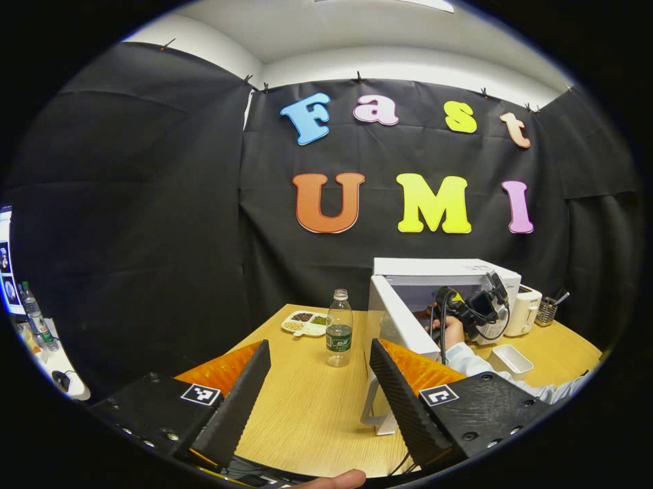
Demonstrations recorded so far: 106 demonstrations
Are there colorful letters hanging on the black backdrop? Yes, there are.
I want to know how far the spot at column 380, row 119 is from the white microwave oven @ column 438, row 272. 831 mm
How much distance separates the camera from the white microwave oven @ column 438, row 272? 474 mm
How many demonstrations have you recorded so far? I have recorded 106 demonstrations so far.
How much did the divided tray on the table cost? Can't tell from the photo.
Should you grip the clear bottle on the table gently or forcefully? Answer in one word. Gently
what is distance of the spot at column 471, row 324 to the camera 321 mm
